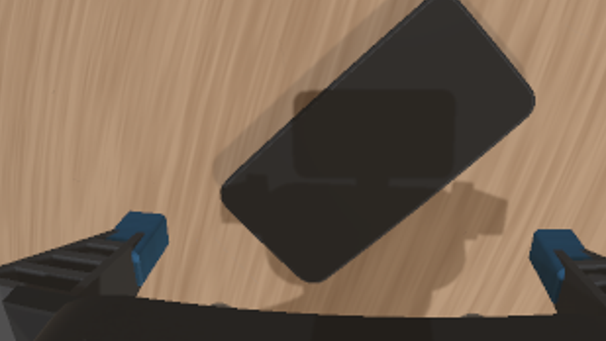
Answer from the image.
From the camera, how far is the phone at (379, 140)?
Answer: From the lens, the phone at (379, 140) is about 9.5 inches away.
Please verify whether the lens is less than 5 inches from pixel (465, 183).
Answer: No.
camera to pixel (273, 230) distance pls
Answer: In this image, the depth of pixel (273, 230) is roughly 10.4 inches.
